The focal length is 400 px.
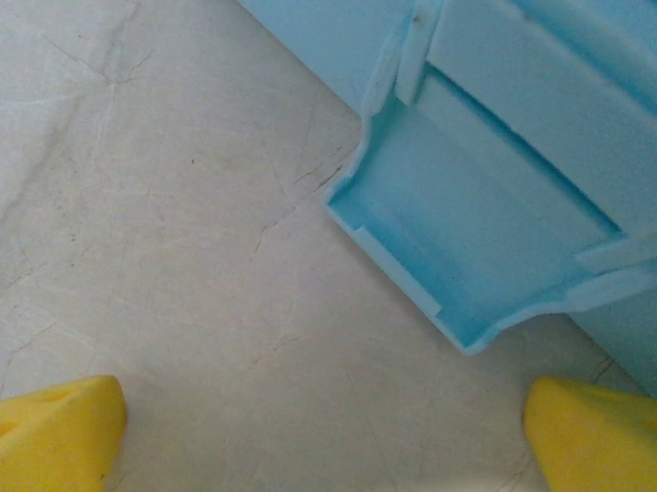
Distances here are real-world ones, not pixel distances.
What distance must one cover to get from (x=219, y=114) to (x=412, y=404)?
9.1cm

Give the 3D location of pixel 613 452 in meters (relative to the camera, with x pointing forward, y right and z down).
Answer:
(0.067, 0.049, 0.035)

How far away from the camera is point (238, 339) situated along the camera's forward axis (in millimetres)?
98

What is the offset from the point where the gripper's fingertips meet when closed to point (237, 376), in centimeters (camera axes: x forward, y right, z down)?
(0.3, -2.1, -0.4)

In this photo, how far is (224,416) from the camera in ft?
0.31

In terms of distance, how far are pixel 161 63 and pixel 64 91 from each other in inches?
1.16

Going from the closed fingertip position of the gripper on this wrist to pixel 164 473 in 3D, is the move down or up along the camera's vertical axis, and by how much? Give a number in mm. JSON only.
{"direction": "down", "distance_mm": 17}

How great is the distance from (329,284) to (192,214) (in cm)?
4.0

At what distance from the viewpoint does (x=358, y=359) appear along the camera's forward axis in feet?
0.32

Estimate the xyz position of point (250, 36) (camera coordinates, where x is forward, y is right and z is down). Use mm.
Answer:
(117, -21, -62)

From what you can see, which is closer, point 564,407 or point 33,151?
point 564,407

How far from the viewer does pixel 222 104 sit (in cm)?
11.2

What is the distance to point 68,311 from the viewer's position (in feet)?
0.33

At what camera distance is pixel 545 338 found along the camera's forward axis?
95 millimetres

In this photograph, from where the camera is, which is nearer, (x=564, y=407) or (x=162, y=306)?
(x=564, y=407)

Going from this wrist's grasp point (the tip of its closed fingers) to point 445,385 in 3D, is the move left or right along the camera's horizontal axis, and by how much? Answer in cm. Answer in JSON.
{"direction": "right", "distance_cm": 2.8}

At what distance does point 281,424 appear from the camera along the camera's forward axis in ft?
0.31

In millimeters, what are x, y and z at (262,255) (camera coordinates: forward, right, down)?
(102, -15, 2)

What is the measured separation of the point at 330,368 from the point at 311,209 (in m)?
0.04

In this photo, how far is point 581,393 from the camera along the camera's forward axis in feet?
0.26

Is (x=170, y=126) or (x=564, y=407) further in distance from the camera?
(x=170, y=126)

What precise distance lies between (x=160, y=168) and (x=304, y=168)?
39 mm

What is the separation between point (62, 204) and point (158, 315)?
4.2cm

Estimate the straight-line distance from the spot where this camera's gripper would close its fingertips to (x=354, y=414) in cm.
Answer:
0.8

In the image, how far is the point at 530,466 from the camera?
89 millimetres
